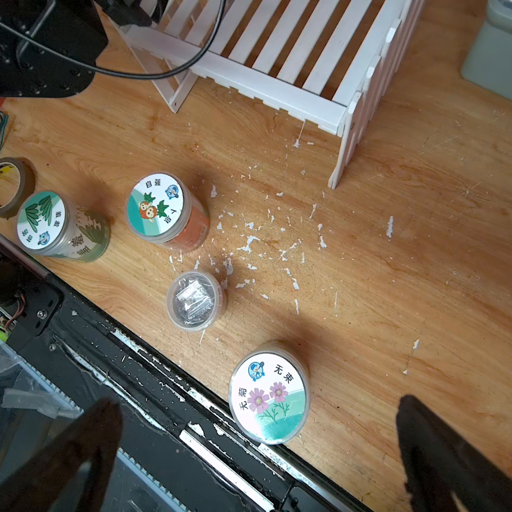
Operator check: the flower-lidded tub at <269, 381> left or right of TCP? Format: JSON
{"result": "right"}
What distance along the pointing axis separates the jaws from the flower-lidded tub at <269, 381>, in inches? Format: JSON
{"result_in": 5.6}
